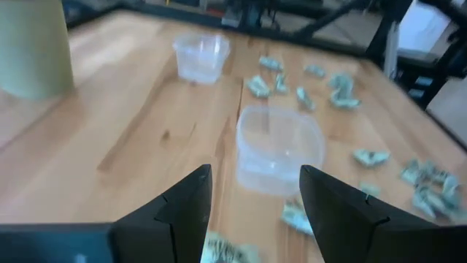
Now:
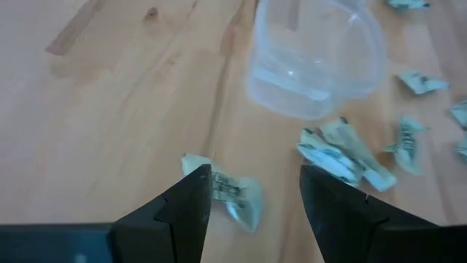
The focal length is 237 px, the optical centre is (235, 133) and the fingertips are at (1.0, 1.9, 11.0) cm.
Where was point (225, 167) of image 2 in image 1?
[228, 237]
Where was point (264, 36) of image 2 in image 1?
[243, 140]
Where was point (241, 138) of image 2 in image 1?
[238, 214]
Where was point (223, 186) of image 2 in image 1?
[228, 252]
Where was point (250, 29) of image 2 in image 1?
[235, 137]
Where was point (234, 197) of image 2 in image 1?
[237, 259]
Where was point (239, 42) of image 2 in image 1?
[229, 147]
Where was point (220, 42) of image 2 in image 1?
[215, 149]
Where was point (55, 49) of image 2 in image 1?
[102, 167]
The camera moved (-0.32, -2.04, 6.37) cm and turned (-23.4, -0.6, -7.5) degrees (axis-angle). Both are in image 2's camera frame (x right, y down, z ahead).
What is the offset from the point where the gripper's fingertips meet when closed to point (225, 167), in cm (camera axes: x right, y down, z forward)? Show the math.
In image 1: (228, 237)
Lens distortion: small
Without the rotation = (228, 237) rotated by (23.4, 0.6, 7.5) degrees = (225, 133)
Disparity in y = 133 - 167 = -34 px
Pixels from centre = 133 - 133 = 0 px
Depth = (focal length · move down - pixels from centre · move ahead) / disparity = (237 · (-2.04) - 0 · 6.37) / (-34) = (-483.48 - 0) / (-34) = -483.48 / (-34) = 14.2 cm
Right of the camera = (x - centre x) · depth / focal length = (225 - 235) · 14.2 / 237 = -0.6 cm
Down from the camera = (y - centre y) · depth / focal length = (167 - 133) · 14.2 / 237 = 2.0 cm
Offset = (right, down, depth) - fingertips = (-0.6, 2.0, 14.2) - (1.0, 1.9, 11.0) = (-1.6, 0.1, 3.2) cm
Would closing now pinch that exact spot? no
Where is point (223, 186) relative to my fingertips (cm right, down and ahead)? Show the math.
In image 1: (228, 252)
Lens distortion: small
Without the rotation = (228, 252) rotated by (23.4, 0.6, 7.5) degrees = (223, 145)
Disparity in y = 145 - 186 = -41 px
Pixels from centre = 145 - 133 = 12 px
Depth = (focal length · move down - pixels from centre · move ahead) / disparity = (237 · (-2.04) - 12 · 6.37) / (-41) = (-483.48 - 76.44) / (-41) = -559.92 / (-41) = 13.7 cm
Right of the camera = (x - centre x) · depth / focal length = (223 - 235) · 13.7 / 237 = -0.7 cm
Down from the camera = (y - centre y) · depth / focal length = (186 - 133) · 13.7 / 237 = 3.1 cm
Offset = (right, down, depth) - fingertips = (-0.7, 3.1, 13.7) - (1.0, 1.9, 11.0) = (-1.7, 1.2, 2.7) cm
Would closing now pinch that exact spot? no
